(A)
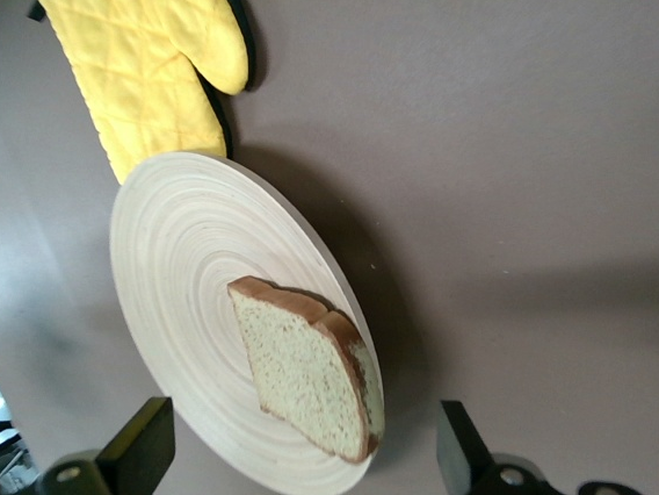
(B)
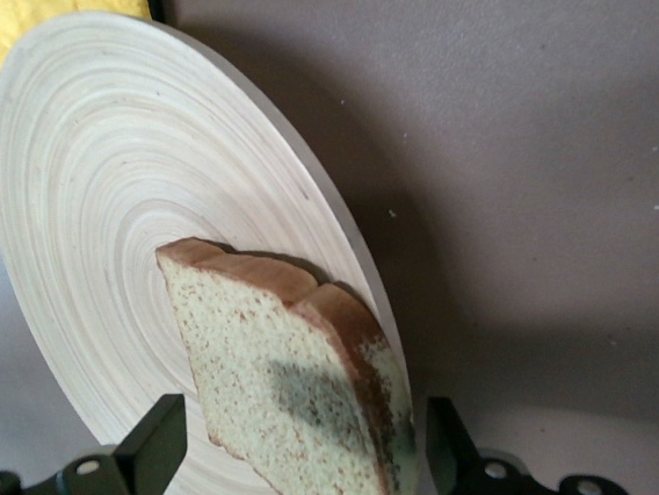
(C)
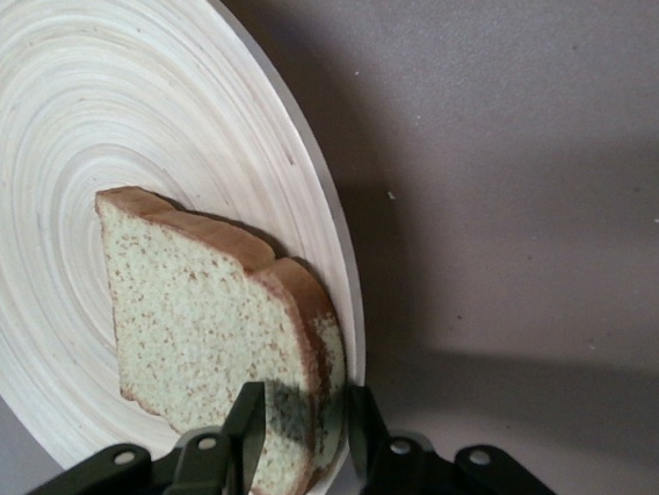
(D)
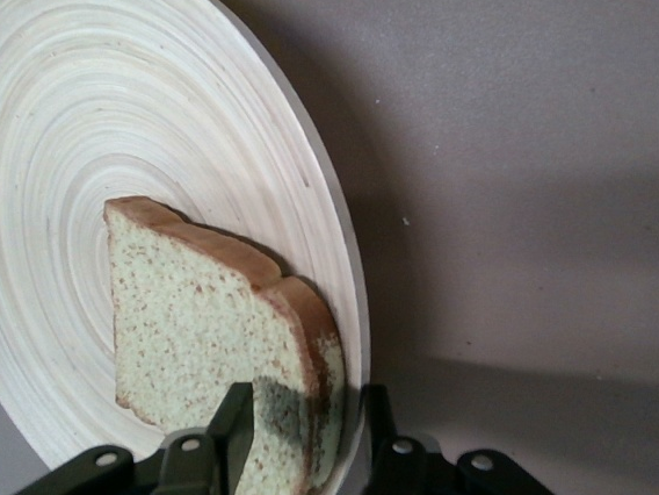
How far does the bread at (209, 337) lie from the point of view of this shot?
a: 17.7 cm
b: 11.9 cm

a

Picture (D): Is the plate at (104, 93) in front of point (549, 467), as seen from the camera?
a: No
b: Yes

a

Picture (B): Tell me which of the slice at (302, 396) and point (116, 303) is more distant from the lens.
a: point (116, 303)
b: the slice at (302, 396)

a

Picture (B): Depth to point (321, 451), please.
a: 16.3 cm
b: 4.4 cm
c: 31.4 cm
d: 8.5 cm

a

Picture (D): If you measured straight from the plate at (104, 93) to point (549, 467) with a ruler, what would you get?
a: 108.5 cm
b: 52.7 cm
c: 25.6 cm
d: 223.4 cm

c

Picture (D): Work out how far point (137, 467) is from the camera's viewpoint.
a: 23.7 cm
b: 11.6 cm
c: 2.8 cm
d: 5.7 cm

b

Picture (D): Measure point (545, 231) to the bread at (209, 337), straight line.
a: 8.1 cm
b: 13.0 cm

b

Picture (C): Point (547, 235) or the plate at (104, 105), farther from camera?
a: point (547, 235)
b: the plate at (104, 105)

b

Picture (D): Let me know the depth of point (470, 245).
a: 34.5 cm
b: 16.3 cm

b

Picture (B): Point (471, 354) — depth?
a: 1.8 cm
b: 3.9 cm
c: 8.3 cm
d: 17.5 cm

d

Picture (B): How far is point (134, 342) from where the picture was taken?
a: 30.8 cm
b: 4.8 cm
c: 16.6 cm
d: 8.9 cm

a

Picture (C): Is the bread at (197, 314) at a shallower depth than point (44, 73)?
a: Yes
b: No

a

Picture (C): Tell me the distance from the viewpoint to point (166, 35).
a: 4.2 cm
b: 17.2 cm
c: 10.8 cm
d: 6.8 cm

b

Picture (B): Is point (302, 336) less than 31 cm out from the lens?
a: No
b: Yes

b

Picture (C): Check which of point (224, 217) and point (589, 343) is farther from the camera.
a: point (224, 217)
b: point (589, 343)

a

